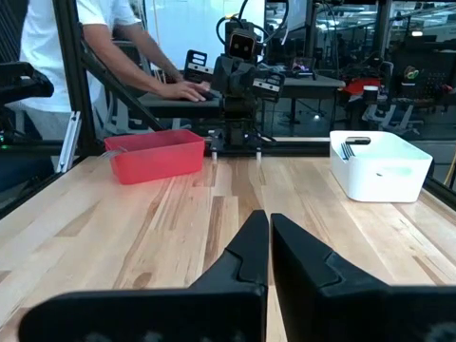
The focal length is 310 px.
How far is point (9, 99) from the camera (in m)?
0.74
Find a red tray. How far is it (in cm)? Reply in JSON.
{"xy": [161, 155], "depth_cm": 60.2}
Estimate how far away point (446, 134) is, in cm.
382.9
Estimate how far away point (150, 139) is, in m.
0.69
